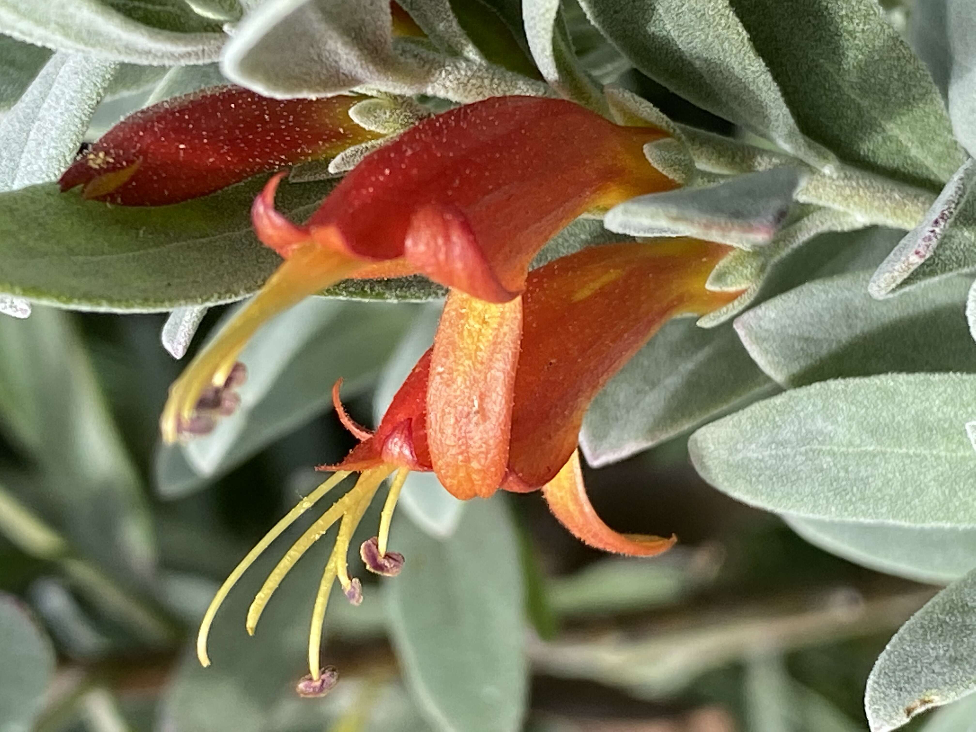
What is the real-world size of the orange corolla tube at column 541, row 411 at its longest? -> 0.038 m
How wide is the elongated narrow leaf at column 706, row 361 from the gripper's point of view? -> 0.007 m
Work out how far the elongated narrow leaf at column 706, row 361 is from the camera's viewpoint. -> 0.113 m
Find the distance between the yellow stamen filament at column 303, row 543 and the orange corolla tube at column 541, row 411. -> 0.015 m
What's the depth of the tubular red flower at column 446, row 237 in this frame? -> 0.078 m
